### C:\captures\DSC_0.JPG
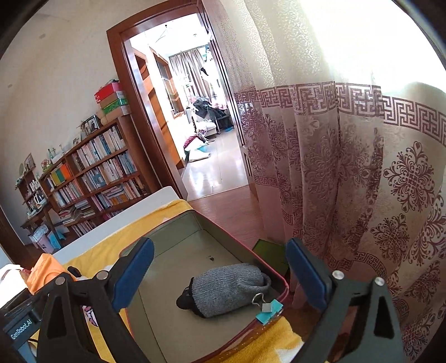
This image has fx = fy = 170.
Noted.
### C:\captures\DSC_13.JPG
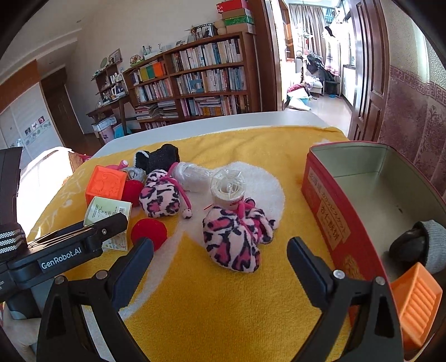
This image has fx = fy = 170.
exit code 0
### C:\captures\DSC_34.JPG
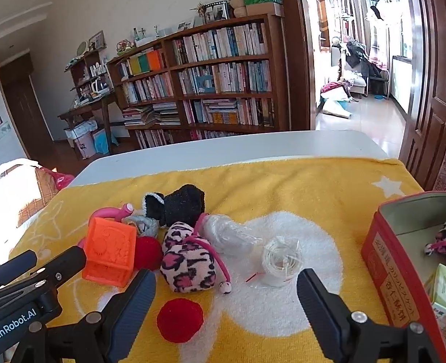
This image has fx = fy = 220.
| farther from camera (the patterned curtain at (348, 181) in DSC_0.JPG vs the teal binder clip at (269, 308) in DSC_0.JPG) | the patterned curtain |
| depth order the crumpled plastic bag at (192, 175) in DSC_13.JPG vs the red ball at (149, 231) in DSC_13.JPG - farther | the crumpled plastic bag |
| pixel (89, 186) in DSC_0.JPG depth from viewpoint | 57.2 inches |
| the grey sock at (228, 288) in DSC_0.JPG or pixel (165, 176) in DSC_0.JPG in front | the grey sock at (228, 288) in DSC_0.JPG |
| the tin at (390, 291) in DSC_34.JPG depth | 5.3 inches |
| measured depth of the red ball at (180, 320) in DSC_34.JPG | 5.7 inches |
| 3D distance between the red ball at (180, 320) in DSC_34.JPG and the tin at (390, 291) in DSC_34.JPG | 7.1 inches |
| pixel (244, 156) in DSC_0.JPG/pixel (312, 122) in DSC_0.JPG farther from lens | pixel (244, 156) in DSC_0.JPG |
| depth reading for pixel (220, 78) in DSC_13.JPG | 49.3 inches |
